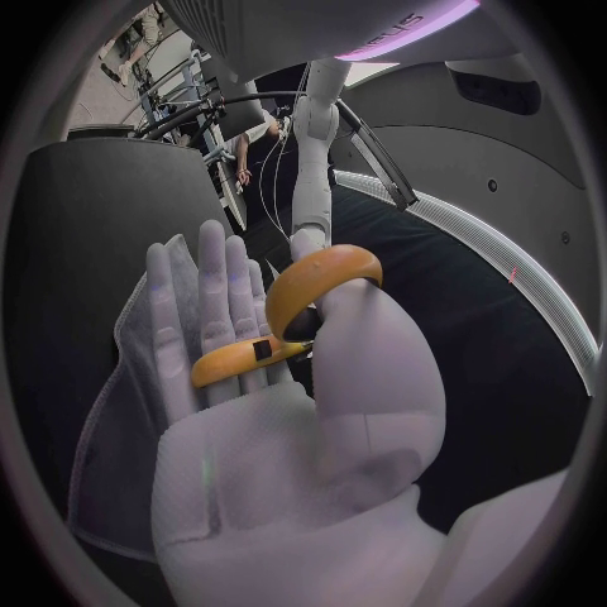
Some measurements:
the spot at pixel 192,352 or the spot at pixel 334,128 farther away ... The spot at pixel 334,128.
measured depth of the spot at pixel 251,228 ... 241 cm.
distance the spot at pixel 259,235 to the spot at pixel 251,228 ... 38 cm.
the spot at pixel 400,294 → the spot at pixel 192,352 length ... 129 cm.
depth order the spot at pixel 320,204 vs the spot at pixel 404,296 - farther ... The spot at pixel 404,296.
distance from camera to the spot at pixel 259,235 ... 215 cm.
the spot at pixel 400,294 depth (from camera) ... 113 cm.
